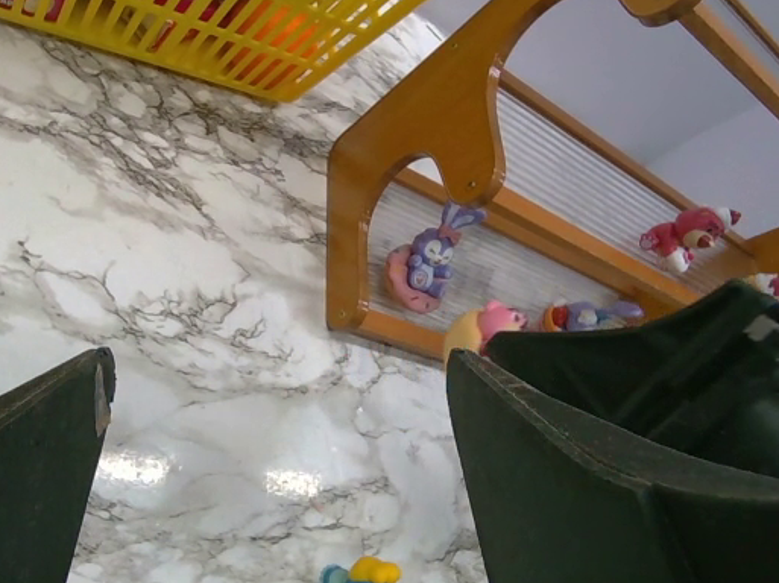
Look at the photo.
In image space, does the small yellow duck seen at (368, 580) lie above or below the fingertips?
below
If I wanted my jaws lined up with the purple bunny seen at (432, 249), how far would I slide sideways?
right by 11.2 cm
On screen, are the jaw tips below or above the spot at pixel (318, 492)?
above
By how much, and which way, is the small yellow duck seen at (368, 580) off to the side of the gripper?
right by 4.6 cm
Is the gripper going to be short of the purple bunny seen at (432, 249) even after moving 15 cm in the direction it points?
yes
